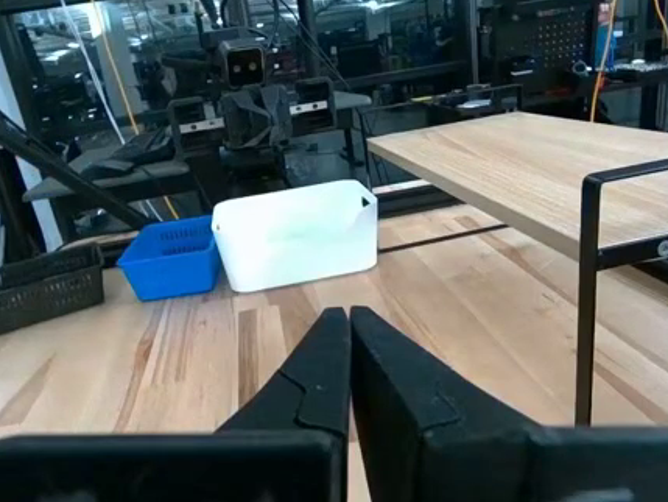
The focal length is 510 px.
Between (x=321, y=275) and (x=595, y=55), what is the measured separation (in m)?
2.437

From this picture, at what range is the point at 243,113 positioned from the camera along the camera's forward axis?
548 mm

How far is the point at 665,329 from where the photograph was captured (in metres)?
0.430

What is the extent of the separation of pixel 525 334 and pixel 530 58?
237.1 cm

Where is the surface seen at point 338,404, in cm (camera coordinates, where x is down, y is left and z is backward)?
(2.0, -0.1, -6.5)

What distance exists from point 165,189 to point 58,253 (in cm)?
52.0

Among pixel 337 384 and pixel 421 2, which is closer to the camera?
pixel 337 384

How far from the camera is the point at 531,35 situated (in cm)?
241.2

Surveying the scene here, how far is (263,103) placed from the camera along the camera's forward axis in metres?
0.540

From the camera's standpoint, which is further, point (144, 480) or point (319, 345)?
point (319, 345)

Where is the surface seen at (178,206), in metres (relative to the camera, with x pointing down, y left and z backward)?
(-0.106, 0.372, -1.185)

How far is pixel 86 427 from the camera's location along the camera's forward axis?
391mm

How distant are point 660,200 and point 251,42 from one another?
1.464 ft

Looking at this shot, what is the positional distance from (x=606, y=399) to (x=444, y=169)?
0.202 m

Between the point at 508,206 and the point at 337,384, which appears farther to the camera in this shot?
the point at 508,206

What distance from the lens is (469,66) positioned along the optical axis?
12.304ft

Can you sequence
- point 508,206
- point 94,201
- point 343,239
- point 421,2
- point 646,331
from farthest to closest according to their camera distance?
point 421,2
point 94,201
point 343,239
point 646,331
point 508,206

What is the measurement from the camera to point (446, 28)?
144.94 inches

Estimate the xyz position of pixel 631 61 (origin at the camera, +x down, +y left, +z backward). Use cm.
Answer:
(-107.9, -168.9, -294.2)

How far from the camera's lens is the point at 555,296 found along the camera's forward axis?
49.9 centimetres

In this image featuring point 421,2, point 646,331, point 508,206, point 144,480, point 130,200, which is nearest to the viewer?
point 144,480

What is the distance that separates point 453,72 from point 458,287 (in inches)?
140.98

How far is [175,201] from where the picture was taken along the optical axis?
1.182 metres
